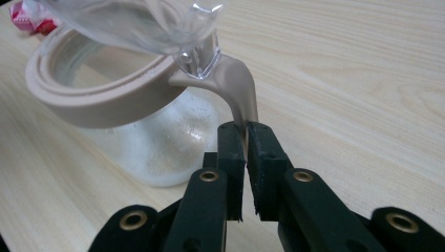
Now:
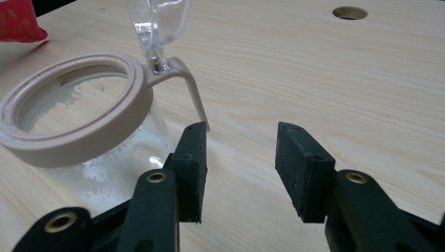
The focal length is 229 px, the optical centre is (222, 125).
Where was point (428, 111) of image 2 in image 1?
out of view
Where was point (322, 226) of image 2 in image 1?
[425, 187]
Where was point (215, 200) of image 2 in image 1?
[295, 153]
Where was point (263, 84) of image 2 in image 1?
[337, 35]
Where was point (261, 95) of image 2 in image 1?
[335, 46]
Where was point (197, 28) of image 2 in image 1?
out of view
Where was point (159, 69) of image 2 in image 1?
moved
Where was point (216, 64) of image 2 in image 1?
[278, 13]
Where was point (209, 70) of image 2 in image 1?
[271, 20]
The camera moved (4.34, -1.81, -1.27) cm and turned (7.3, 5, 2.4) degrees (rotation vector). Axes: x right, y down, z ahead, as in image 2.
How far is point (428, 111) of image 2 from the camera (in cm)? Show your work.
Match in image 1: out of view, so can't triangulate
Depth: about 20.8 cm
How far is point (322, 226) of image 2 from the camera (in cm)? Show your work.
Match in image 1: (425, 187)
Lens distortion: small
Without the rotation = (425, 187) rotated by (-7.3, -5, -2.4) degrees = (402, 206)
Parallax in x = 402 - 322 = 80 px
Pixels from centre = 402 - 222 = 180 px
Depth = (focal length * move right - pixels from centre * move ahead) / parallax = (229 * 4.34 - 180 * (-1.27)) / 80 = (993.86 - (-228.6)) / 80 = 1222.46 / 80 = 15.3 cm
